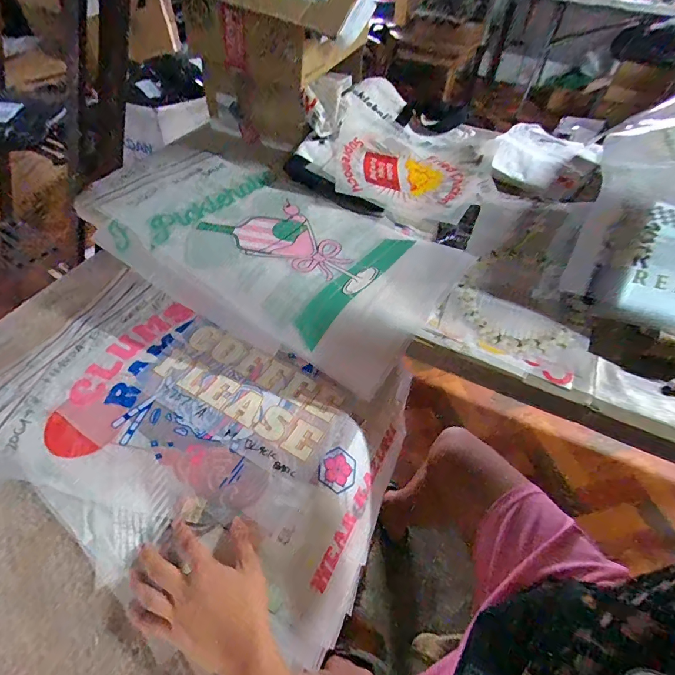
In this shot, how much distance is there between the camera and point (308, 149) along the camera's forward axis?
809mm

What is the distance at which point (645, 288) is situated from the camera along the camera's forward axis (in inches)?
20.40

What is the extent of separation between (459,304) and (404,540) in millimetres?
736

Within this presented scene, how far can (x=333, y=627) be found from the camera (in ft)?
1.611

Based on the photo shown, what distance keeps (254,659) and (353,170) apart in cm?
75.9

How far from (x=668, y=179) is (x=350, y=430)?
58.3cm

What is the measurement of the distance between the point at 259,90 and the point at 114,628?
90.5 cm

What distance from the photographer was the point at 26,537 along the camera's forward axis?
1.516 ft

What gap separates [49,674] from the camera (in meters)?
0.383

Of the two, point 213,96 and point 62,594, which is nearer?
point 62,594

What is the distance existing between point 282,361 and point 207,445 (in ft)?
0.547

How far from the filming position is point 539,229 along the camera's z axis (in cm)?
70.6

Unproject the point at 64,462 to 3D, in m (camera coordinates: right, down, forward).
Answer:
(-0.356, 0.163, 0.519)

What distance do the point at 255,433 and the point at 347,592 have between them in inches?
9.37

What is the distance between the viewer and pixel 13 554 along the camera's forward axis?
1.478 feet

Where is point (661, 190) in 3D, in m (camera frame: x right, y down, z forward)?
(0.478, -0.217, 0.585)

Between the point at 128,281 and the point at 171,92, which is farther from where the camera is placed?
the point at 171,92

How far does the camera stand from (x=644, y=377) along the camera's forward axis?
51.4cm

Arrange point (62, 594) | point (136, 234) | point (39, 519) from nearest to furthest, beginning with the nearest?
point (62, 594)
point (39, 519)
point (136, 234)

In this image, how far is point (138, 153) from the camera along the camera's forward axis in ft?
6.916

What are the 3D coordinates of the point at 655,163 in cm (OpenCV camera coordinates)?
(45.4, -24.9, 56.7)

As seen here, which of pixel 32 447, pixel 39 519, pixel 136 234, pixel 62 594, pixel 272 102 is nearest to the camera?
pixel 62 594

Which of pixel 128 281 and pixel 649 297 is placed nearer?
pixel 649 297
